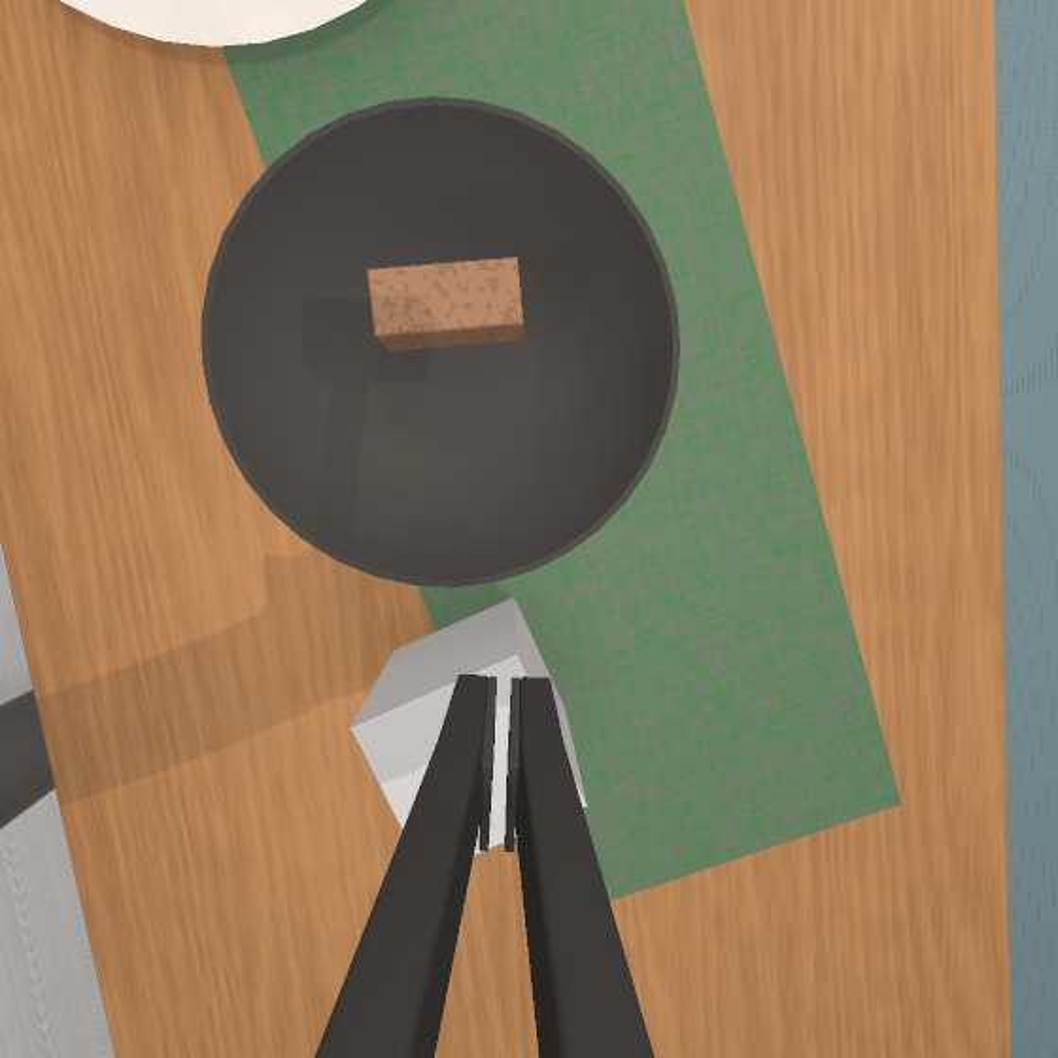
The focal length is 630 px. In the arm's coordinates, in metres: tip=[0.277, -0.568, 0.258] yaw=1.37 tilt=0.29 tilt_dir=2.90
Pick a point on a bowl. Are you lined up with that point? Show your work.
Bowl: at (446, 418)
Going straight down, the gripper lands at: (504, 573)
Gap right in the image ≈ -0.032 m
Gap up in the image ≈ 0.077 m
Image right, in the arm's axes = (cos(yaw), sin(yaw)) = (cos(1.37), sin(1.37)) = (0.199, 0.980)
Image up, in the arm's axes = (-sin(yaw), cos(yaw)) = (-0.980, 0.199)
Move = gap right × image right + gap up × image up = -0.032 × (0.199, 0.980) + 0.077 × (-0.980, 0.199) = (-0.082, -0.016) m
Goal = tip + move = (0.277, -0.568) + (-0.082, -0.016) = (0.195, -0.584) m
Distance to move = √((-0.082)² + (-0.016)²) = 0.084 m
Lined up (within 0.02 m)? 0.084 ≥ 0.02, so no
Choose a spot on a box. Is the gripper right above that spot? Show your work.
Box: at (424, 696)
Going straight down, the gripper lands at: (504, 573)
Gap right in the image ≈ -0.029 m
Gap up in the image ≈ -0.029 m
Image right, in the arm's axes = (cos(yaw), sin(yaw)) = (cos(1.37), sin(1.37)) = (0.199, 0.980)
Image up, in the arm's axes = (-sin(yaw), cos(yaw)) = (-0.980, 0.199)
Move = gap right × image right + gap up × image up = -0.029 × (0.199, 0.980) + (-0.029) × (-0.980, 0.199) = (0.023, -0.034) m
Goal = tip + move = (0.277, -0.568) + (0.023, -0.034) = (0.300, -0.602) m
Distance to move = √(0.023² + (-0.034)²) = 0.041 m
Lined up (within 0.02 m)? 0.041 ≥ 0.02, so no
